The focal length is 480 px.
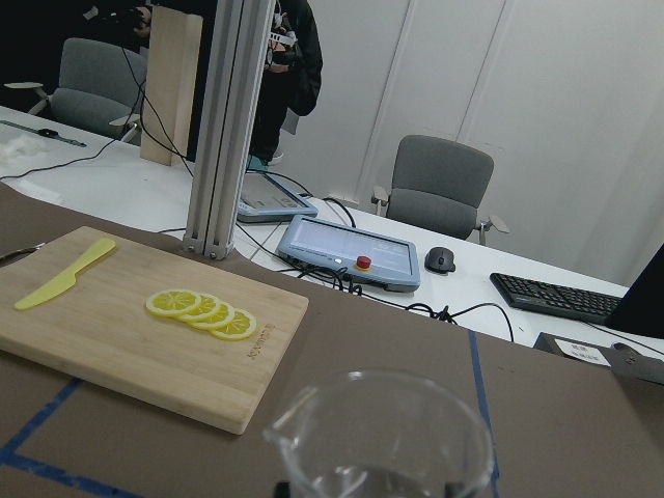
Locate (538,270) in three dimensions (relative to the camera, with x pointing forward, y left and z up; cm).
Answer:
(128.5, -55.1, -6.1)

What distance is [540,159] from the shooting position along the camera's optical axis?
2437 mm

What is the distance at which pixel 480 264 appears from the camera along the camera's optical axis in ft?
4.047

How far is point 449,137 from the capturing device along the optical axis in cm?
245.1

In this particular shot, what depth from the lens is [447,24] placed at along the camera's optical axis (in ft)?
7.410

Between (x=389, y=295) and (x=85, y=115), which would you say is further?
(x=85, y=115)

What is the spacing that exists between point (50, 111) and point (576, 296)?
8.015ft

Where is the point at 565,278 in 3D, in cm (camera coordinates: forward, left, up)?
(127.4, -61.8, -8.3)

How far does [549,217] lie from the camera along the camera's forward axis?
8.322ft

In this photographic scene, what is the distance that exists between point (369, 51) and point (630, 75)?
4.026 feet

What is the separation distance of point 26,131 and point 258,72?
102.9cm

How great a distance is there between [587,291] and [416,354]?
787 mm

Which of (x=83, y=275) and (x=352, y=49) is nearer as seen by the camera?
(x=83, y=275)

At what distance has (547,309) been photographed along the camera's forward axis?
1050 mm

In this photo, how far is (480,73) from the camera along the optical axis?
2.319m

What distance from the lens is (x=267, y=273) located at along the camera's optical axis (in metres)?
0.693

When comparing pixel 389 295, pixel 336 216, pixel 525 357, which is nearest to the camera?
pixel 525 357

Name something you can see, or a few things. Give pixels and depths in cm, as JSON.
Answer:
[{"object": "cup", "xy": [383, 442], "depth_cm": 30.1}]
